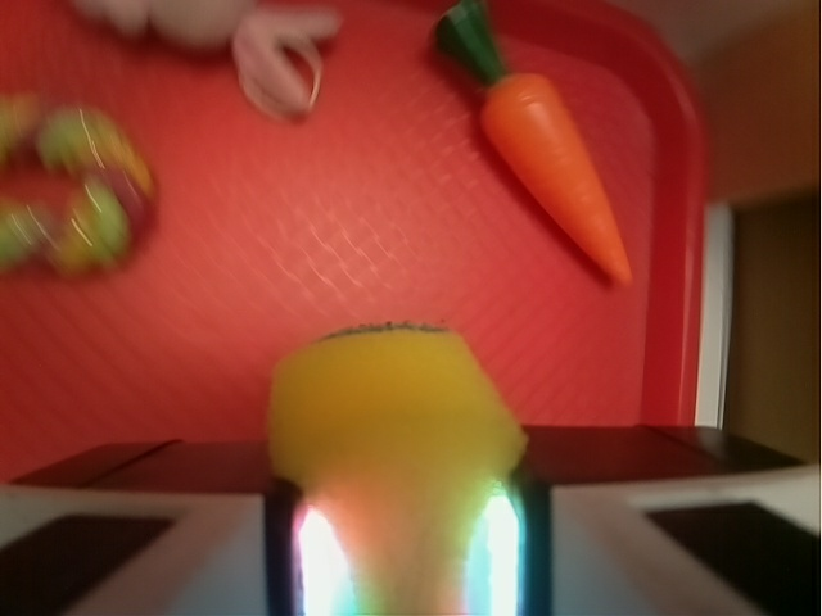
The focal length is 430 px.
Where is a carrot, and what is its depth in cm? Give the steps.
Position in the image: (554, 154)
Endpoints: (506, 163), (573, 122)
Span in the image = √((573 − 506)² + (163 − 122)²) = 79 px
Actual span ≈ 3.5 cm
Distance from the camera = focal length × actual span ÷ span in the image = 430 × 3.5 ÷ 79 = 19.1 cm
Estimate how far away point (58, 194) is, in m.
0.156
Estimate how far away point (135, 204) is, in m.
0.159
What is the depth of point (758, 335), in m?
0.223
